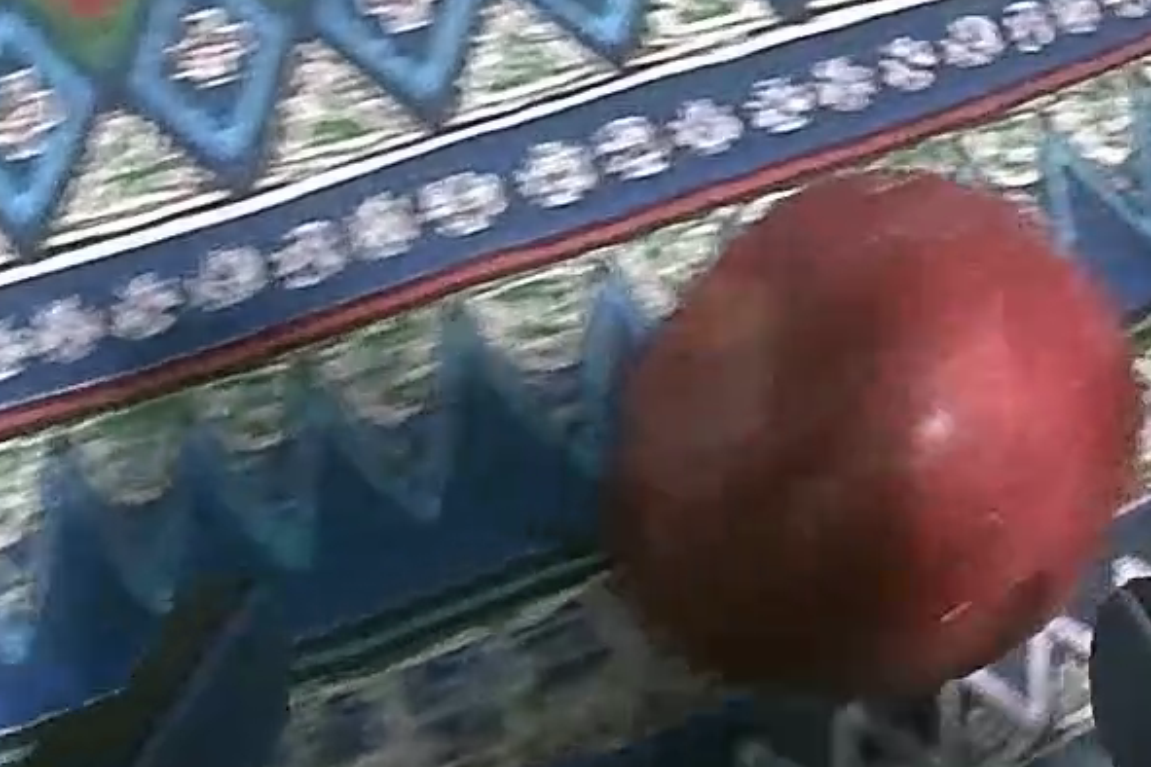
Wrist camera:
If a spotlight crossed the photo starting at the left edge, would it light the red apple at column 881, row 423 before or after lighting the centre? After
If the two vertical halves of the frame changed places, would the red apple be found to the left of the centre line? Yes
